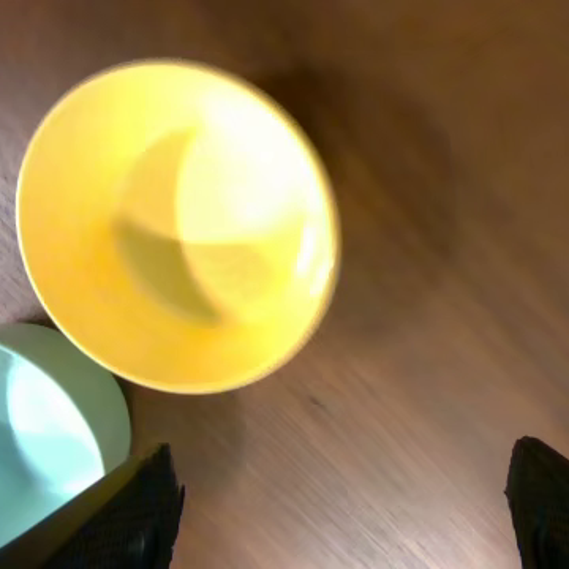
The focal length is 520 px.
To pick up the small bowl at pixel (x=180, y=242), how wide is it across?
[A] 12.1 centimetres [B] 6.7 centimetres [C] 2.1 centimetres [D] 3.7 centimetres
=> [A] 12.1 centimetres
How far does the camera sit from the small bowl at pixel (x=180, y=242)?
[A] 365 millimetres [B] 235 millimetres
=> [B] 235 millimetres
